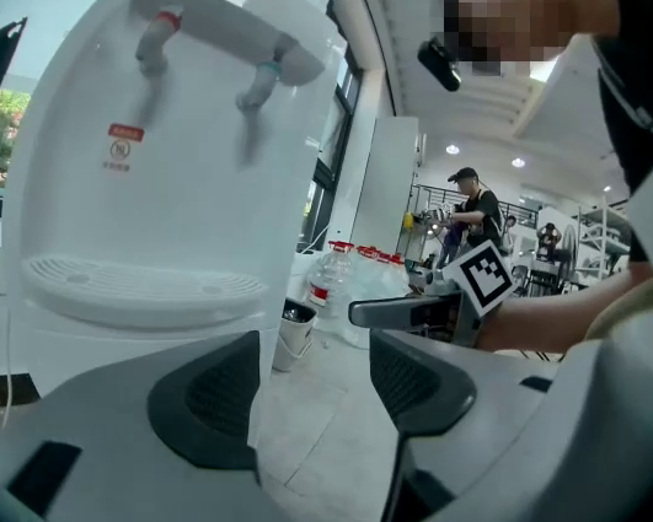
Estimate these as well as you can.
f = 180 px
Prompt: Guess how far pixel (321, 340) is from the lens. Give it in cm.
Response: 94.2 cm

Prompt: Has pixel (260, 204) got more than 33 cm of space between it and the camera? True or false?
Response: False

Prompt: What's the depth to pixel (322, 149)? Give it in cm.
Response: 142.5 cm

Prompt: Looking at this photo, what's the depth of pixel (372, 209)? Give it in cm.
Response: 161.3 cm

